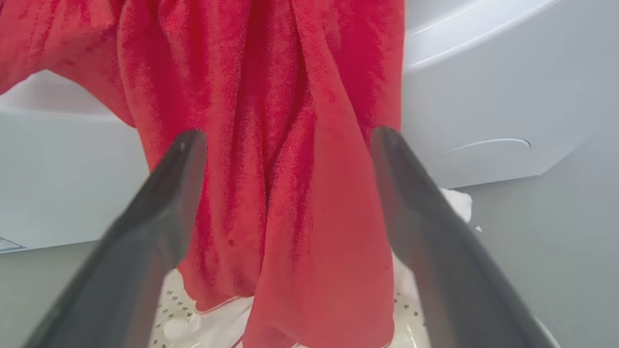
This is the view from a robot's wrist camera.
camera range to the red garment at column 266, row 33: 18.0 cm
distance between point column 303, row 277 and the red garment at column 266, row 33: 16.6 cm
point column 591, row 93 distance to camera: 29.9 cm
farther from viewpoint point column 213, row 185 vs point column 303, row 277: Point column 303, row 277
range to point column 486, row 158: 37.9 cm
